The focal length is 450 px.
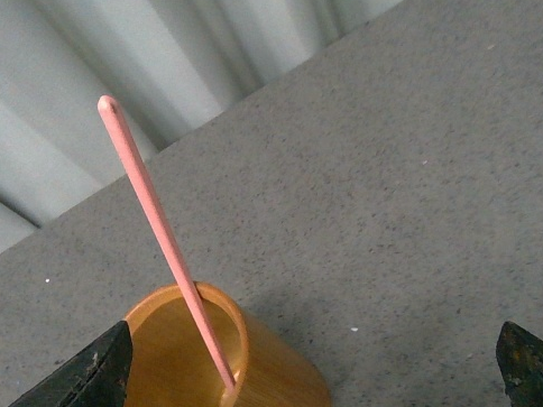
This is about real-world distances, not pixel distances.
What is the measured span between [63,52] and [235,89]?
0.179m

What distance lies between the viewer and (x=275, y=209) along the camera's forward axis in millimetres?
393

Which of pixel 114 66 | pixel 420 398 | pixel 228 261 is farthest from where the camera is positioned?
pixel 114 66

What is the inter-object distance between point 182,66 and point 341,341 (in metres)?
0.312

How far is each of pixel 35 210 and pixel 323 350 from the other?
38.8 centimetres

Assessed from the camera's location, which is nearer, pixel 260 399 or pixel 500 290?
pixel 260 399

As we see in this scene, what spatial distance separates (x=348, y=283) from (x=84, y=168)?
1.047 ft

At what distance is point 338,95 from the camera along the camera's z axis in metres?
0.444

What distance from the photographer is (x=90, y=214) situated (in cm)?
49.3

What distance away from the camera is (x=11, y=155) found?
1.500 ft

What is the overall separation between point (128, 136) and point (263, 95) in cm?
31.8

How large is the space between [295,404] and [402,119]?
0.264 metres

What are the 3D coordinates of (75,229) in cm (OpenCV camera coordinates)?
(-21.5, 2.9, 48.8)

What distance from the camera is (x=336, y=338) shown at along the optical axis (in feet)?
1.002

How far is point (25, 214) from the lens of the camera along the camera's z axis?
518 millimetres

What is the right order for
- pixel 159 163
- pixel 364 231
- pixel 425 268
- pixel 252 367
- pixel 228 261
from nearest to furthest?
pixel 252 367, pixel 425 268, pixel 364 231, pixel 228 261, pixel 159 163

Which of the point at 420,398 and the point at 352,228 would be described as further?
the point at 352,228

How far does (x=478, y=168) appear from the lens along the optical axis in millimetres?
336

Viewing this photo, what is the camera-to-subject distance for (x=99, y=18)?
41.6cm

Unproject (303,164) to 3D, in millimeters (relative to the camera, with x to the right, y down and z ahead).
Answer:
(29, -35, 411)

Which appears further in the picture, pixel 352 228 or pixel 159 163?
pixel 159 163

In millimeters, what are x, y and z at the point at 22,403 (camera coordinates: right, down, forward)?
(-40, 32, 70)

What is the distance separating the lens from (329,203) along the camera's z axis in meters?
0.373
